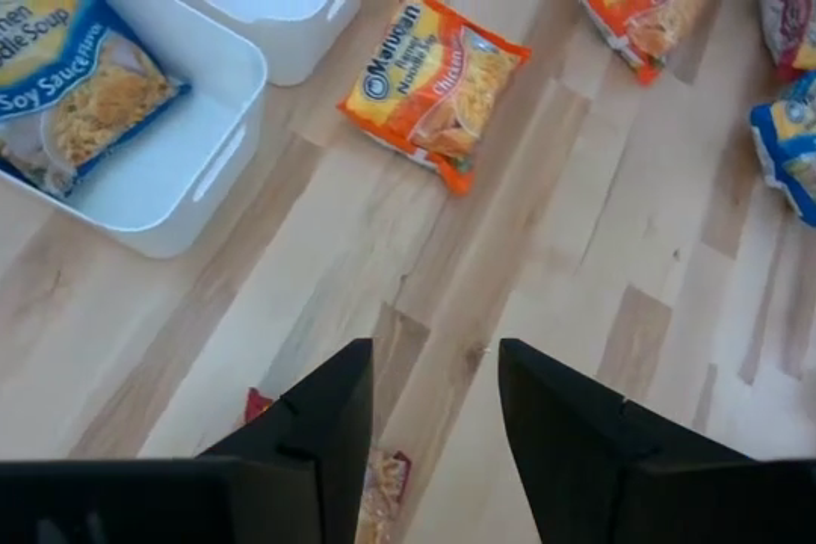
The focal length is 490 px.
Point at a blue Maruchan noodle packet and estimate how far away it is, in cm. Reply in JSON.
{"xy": [35, 82], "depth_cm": 27.3}
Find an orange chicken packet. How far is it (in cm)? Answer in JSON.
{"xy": [432, 82], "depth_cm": 36.6}
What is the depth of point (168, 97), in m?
0.34
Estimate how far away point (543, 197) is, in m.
0.41
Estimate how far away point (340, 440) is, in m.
0.07
